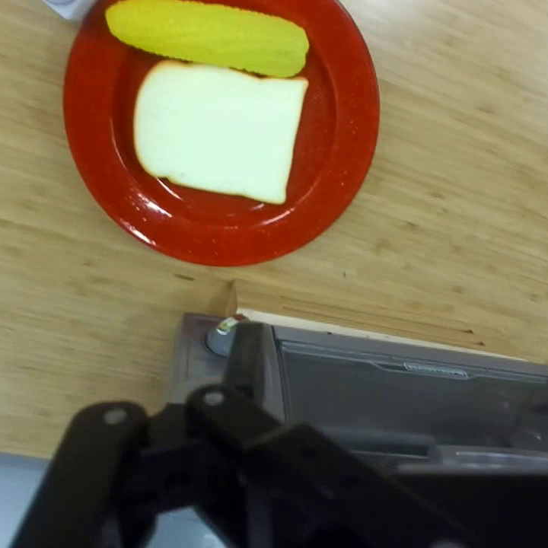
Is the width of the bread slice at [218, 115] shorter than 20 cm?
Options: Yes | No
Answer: Yes
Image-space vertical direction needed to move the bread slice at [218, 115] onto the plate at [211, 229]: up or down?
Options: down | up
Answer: down
